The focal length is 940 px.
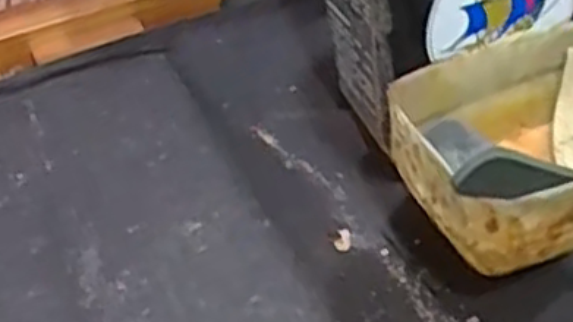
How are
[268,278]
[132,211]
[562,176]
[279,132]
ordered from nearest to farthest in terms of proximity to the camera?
[562,176]
[268,278]
[132,211]
[279,132]

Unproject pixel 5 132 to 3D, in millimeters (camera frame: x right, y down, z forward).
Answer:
(-200, -20, 675)

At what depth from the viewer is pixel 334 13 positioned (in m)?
0.616

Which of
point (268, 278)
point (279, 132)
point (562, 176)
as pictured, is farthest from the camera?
point (279, 132)

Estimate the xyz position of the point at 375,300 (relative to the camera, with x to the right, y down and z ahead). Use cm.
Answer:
(5.3, 8.3, 55.2)

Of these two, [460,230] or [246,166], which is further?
[246,166]

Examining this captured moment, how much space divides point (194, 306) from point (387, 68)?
0.177 metres

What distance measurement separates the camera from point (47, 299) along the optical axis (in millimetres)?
548

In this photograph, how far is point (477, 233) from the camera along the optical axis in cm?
47.9

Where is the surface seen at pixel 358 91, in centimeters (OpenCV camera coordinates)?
(4.8, -4.7, 62.5)

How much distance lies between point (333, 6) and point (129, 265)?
211 mm

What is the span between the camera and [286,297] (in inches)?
20.67

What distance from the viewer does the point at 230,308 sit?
521 millimetres

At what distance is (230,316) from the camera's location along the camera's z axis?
517 millimetres

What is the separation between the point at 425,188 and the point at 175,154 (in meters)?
0.204

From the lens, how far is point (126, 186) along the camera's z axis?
620 millimetres

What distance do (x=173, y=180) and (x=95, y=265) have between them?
8.3 cm

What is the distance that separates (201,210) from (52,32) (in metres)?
0.271

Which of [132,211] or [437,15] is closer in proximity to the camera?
[437,15]

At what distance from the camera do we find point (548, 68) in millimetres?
586

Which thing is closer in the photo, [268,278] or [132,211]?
[268,278]

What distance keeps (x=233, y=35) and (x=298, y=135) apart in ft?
0.339

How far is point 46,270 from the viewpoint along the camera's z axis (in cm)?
56.5
